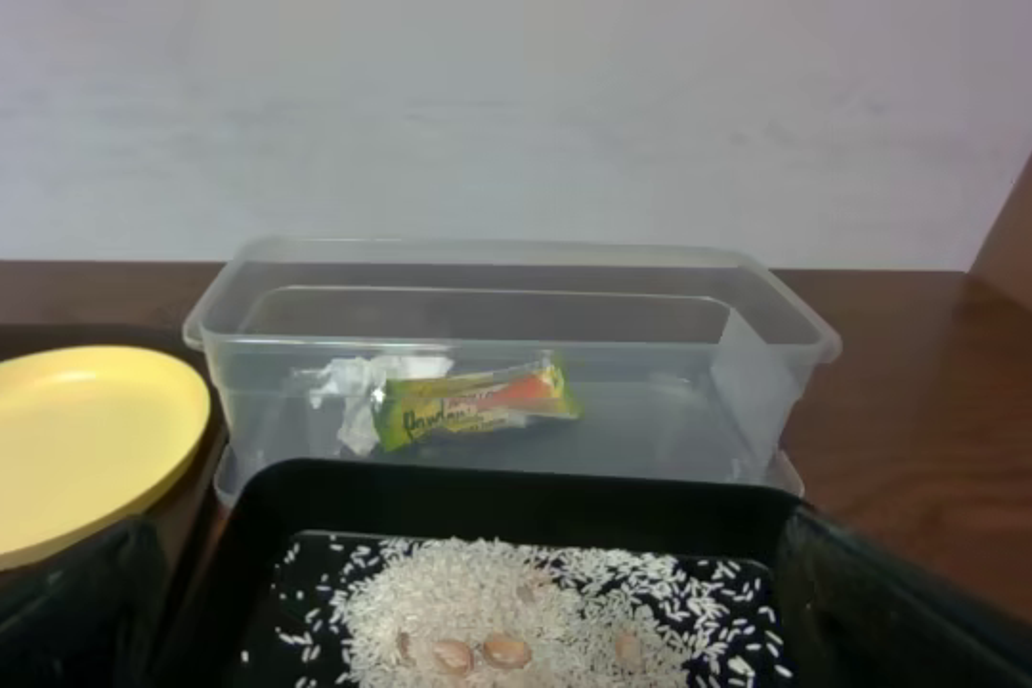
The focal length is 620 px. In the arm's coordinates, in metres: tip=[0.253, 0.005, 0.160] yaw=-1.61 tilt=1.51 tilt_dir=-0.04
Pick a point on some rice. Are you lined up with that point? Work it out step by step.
Rice: at (520, 593)
Spot straight below the gripper: below the image
Error right in the image ≈ 0.029 m
Error up in the image ≈ 0.129 m
Image right, in the arm's axes = (cos(yaw), sin(yaw)) = (cos(-1.61), sin(-1.61)) = (-0.039, -0.999)
Image up, in the arm's axes = (-sin(yaw), cos(yaw)) = (0.999, -0.039)
Move = error right * image right + error up * image up = 0.029 * (-0.039, -0.999) + 0.129 * (0.999, -0.039) = (0.128, -0.034) m
New position = tip + move = (0.253, 0.005) + (0.128, -0.034) = (0.381, -0.029) m
Length of the move = sqrt(0.128^2 + (-0.034)^2) = 0.132 m
Lined up (within 0.02 m)? 0.132 >= 0.02, so no
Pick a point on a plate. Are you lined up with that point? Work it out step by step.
Plate: at (14, 448)
Spot straight below the gripper: below the image
Error right in the image ≈ -0.262 m
Error up in the image ≈ 0.220 m
Image right, in the arm's axes = (cos(yaw), sin(yaw)) = (cos(-1.61), sin(-1.61)) = (-0.039, -0.999)
Image up, in the arm's axes = (-sin(yaw), cos(yaw)) = (0.999, -0.039)
Move = error right * image right + error up * image up = -0.262 * (-0.039, -0.999) + 0.220 * (0.999, -0.039) = (0.230, 0.253) m
New position = tip + move = (0.253, 0.005) + (0.230, 0.253) = (0.483, 0.258) m
Length of the move = sqrt(0.230^2 + 0.253^2) = 0.342 m
Lined up (within 0.02 m)? 0.342 >= 0.02, so no
